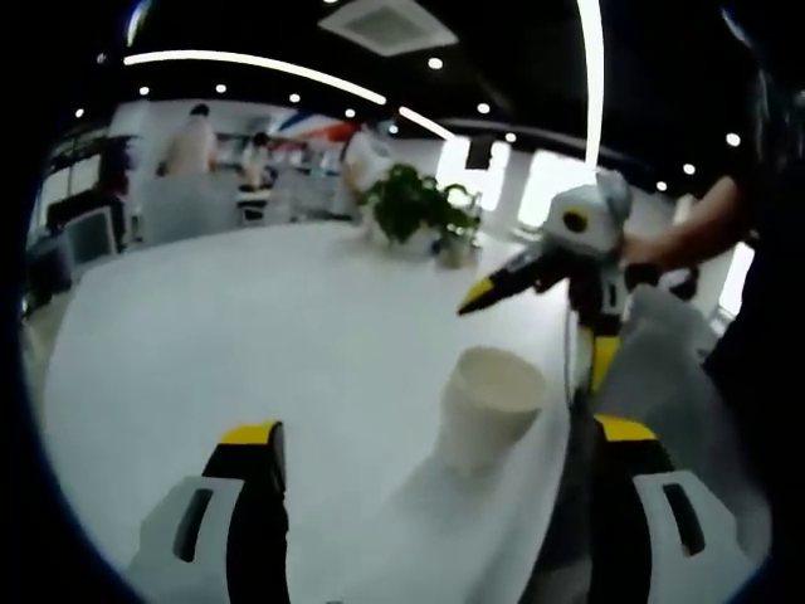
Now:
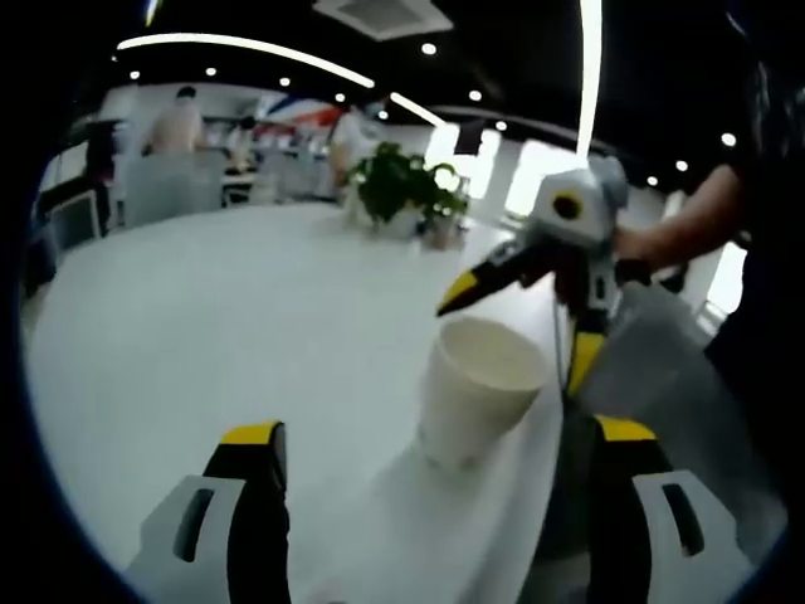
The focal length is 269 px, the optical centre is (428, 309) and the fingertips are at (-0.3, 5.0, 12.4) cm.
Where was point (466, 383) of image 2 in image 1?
[479, 402]
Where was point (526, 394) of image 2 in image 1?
[527, 414]
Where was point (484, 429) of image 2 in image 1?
[493, 443]
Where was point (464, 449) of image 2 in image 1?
[476, 459]
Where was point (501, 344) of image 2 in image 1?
[509, 367]
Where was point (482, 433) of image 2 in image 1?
[491, 446]
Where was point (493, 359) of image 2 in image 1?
[502, 379]
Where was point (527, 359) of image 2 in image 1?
[530, 379]
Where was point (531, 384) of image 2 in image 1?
[532, 401]
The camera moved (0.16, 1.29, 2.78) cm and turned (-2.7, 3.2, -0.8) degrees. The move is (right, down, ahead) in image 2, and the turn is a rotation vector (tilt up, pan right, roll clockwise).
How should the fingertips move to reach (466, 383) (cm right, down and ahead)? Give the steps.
Match in image 1: (479, 402)
Lens distortion: small
With the camera's turn undone = (479, 402) rotated by (2.7, -3.2, 0.8) degrees = (462, 388)
Parallax in y = 388 - 383 = 5 px, too small to triangulate
Estimated depth: about 13.3 cm
Right of the camera = (x - centre x) * depth / focal length = (466 - 428) * 13.3 / 269 = 1.9 cm
Down from the camera = (y - centre y) * depth / focal length = (383 - 309) * 13.3 / 269 = 3.7 cm
From the fingertips = (right, down, depth) - fingertips = (1.9, 3.7, 13.3) - (-0.3, 5.0, 12.4) = (2.2, -1.3, 0.9) cm
Would closing now pinch that exact spot? maybe
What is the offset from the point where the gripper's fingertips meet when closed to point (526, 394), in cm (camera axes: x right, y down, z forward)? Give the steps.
Match in image 1: (527, 414)
Lens distortion: too large to triangulate
Estimated depth: about 13.7 cm
Right of the camera: about 5.4 cm
Down from the camera: about 4.7 cm
From the fingertips = (right, down, depth) - fingertips = (5.4, 4.7, 13.7) - (-0.3, 5.0, 12.4) = (5.7, -0.3, 1.3) cm
Would closing now pinch that exact spot? no
